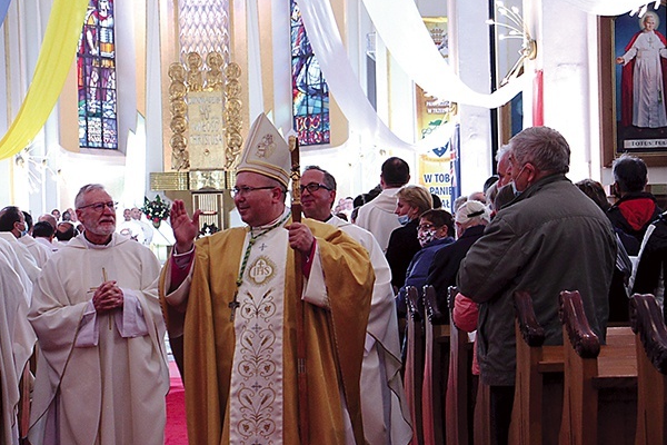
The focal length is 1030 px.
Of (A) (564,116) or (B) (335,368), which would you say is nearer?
(B) (335,368)

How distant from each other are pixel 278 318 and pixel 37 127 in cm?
638

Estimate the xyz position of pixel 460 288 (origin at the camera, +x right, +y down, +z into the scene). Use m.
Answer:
(0.42, 0.22, 3.35)

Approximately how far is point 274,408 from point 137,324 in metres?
1.27

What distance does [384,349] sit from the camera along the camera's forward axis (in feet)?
14.6

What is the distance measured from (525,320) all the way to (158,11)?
19.9m

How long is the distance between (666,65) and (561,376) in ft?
19.0

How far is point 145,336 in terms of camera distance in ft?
15.8

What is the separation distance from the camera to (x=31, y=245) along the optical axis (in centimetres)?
847

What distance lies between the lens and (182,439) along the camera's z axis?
251 inches

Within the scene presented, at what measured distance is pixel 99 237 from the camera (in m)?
4.92

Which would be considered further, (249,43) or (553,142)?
(249,43)

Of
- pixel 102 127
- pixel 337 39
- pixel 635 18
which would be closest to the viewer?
pixel 635 18

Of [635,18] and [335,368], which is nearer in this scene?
[335,368]

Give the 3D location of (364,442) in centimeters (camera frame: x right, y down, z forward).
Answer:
(11, 82, 382)

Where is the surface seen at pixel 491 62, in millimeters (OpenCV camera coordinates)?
(2054, -2068, 13297)

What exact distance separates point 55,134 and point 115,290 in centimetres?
1526

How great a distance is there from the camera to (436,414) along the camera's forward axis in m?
4.59

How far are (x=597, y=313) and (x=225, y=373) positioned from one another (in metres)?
1.34

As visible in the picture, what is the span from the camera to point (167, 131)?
22093 millimetres

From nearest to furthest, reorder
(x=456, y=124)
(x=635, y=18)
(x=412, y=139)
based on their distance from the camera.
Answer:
(x=635, y=18) → (x=456, y=124) → (x=412, y=139)

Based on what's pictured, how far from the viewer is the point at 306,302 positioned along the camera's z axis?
371 cm

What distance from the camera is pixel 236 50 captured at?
22.2 metres
